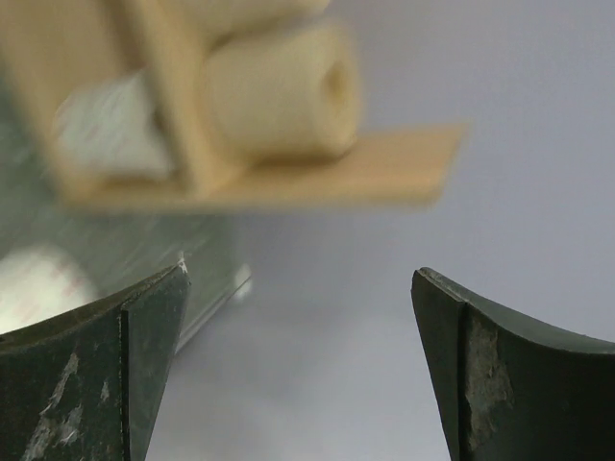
If the tan roll @ (282, 95) were turned to face the white printed roll @ (108, 132), would it be facing to the left or right in the photo?
Answer: Left
In a horizontally flipped copy of this photo, is the tan roll @ (282, 95) to the left or right of the white printed roll @ (108, 132)?
Answer: Left
